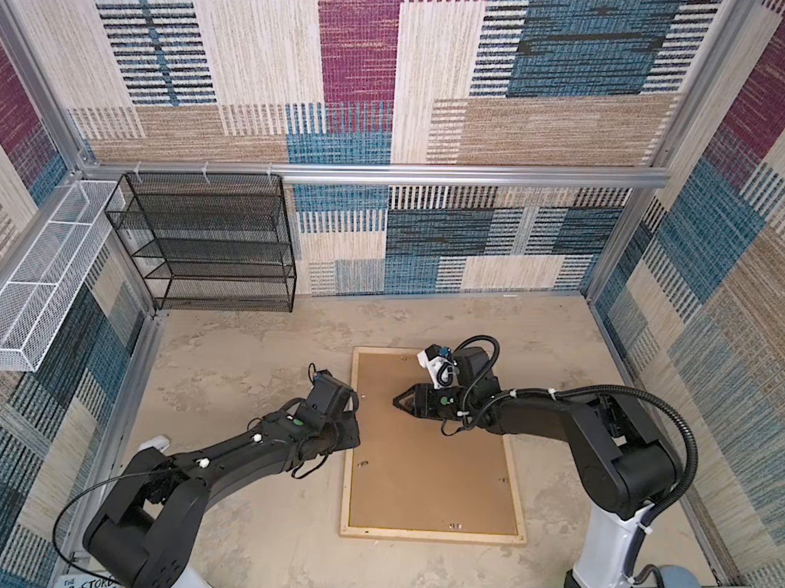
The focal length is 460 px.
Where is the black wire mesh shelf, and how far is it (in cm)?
(197, 241), 112.5 cm
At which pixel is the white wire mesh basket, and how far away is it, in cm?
(17, 330), 71.4 cm
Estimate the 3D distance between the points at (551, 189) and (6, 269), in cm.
107.6
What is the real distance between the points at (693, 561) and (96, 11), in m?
1.39
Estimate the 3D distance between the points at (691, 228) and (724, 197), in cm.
9.1
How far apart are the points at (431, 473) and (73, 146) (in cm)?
95.2
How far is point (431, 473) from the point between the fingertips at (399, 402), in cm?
15.8
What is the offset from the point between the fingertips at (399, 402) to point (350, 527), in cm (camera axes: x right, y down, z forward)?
-10.1, 21.0, -13.2
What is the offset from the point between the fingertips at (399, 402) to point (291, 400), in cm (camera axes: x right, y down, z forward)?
-19.4, -3.5, -24.3
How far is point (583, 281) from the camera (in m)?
1.26
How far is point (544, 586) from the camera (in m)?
0.80
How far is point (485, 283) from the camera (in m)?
1.25
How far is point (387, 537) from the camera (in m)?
0.84
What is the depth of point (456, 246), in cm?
115.7
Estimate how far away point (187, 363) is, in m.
1.11
